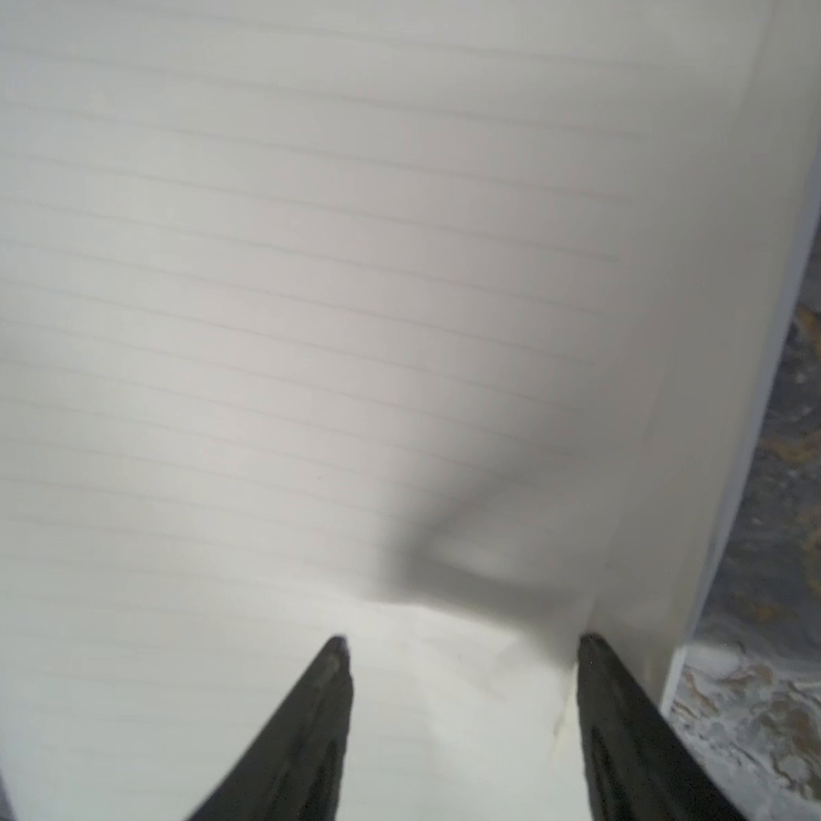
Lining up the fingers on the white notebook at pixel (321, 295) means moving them 1.1 inches left and 2.6 inches up.
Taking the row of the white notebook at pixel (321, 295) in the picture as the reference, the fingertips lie below it.
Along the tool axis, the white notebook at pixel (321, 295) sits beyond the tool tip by 0.9 inches.
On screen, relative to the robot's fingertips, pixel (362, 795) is lower.
